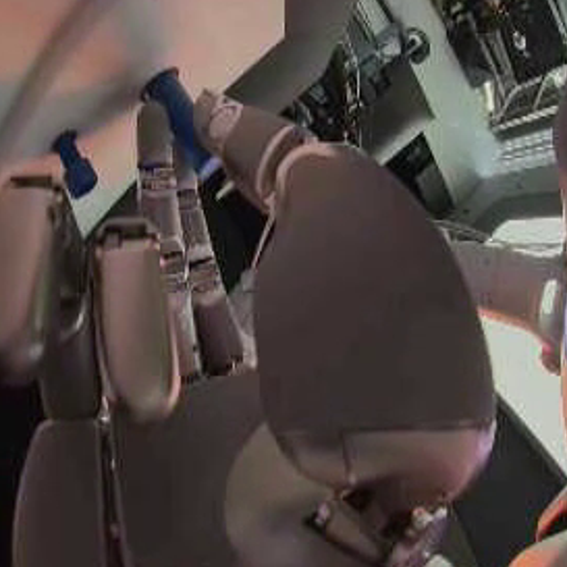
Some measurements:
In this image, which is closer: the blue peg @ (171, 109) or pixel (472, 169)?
the blue peg @ (171, 109)
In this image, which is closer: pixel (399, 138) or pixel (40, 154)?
pixel (40, 154)
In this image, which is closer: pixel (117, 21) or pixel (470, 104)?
pixel (117, 21)
